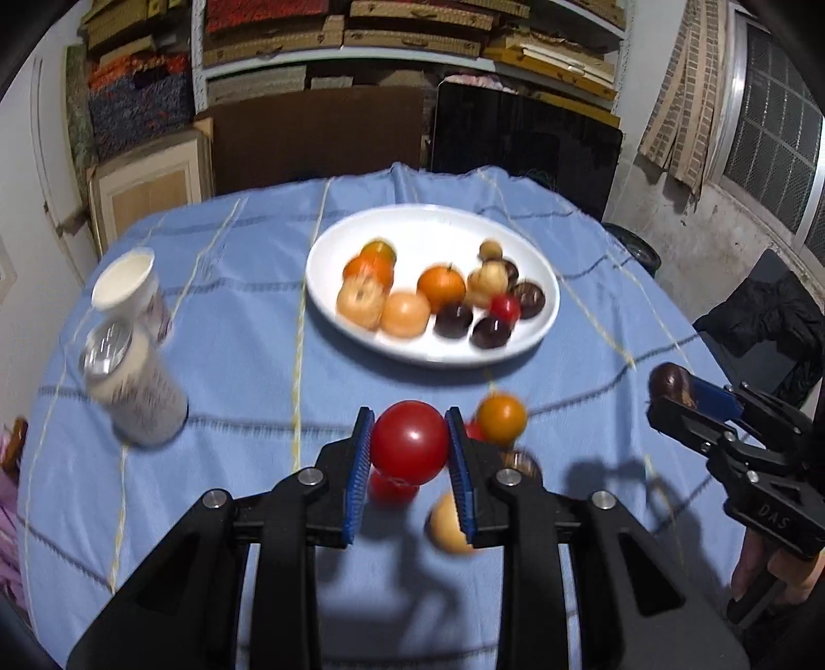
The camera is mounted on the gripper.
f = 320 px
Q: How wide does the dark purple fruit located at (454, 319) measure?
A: The breadth of the dark purple fruit located at (454, 319) is about 3 centimetres.
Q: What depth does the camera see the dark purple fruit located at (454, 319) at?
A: Seen from the camera, the dark purple fruit located at (454, 319) lies at a depth of 26 centimetres.
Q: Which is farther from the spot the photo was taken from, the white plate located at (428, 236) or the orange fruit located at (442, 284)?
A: Ranking the white plate located at (428, 236) and the orange fruit located at (442, 284) by depth, the farther comes out as the white plate.
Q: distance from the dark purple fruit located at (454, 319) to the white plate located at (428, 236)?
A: The dark purple fruit located at (454, 319) and the white plate located at (428, 236) sit about 17 centimetres from each other.
